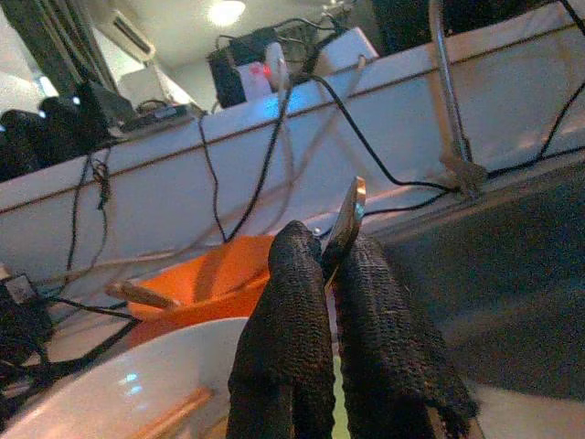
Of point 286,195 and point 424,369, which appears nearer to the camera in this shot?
point 424,369

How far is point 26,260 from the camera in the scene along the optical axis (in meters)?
0.535

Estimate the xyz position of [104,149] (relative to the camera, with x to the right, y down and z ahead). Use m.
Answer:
(-0.266, -0.099, 0.509)

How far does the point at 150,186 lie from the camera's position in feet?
1.733

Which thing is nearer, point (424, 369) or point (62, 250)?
point (424, 369)

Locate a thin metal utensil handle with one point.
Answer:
[345,218]

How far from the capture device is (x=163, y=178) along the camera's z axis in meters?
0.528

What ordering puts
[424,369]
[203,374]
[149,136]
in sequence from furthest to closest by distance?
[149,136] → [203,374] → [424,369]

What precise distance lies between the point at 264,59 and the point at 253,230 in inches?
10.15

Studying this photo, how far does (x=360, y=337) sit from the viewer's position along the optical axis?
6.4 cm

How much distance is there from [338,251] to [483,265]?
1.615 ft

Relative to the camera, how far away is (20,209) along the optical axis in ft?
1.705

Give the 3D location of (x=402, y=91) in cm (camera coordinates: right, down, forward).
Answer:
(15.5, -18.9, 53.6)

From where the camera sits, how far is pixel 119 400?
0.675 feet

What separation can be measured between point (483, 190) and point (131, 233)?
1.714ft

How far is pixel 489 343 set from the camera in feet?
1.552

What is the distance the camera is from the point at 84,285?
543mm

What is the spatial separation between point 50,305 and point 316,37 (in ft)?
1.851
